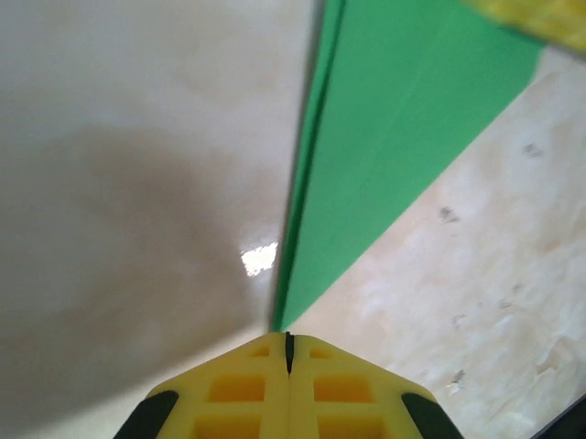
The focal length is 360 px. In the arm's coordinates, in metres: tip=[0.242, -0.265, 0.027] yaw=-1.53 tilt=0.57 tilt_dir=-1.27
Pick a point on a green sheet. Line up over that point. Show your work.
Green sheet: pixel (414, 75)
Where the gripper would land: (264, 326)
Gap right in the picture ≈ 0.049 m
Gap up in the picture ≈ 0.071 m
Picture right, in the arm's axes = (cos(yaw), sin(yaw)) = (cos(-1.53), sin(-1.53)) = (0.041, -0.999)
Picture up, in the arm's axes = (-sin(yaw), cos(yaw)) = (0.999, 0.041)
Move = gap right × picture right + gap up × picture up = 0.049 × (0.041, -0.999) + 0.071 × (0.999, 0.041) = (0.073, -0.046) m
Goal = tip + move = (0.242, -0.265) + (0.073, -0.046) = (0.315, -0.311) m
Distance to move = √(0.073² + (-0.046)²) = 0.086 m
Lined up before moving (within 0.02 m)? 0.086 ≥ 0.02, so no
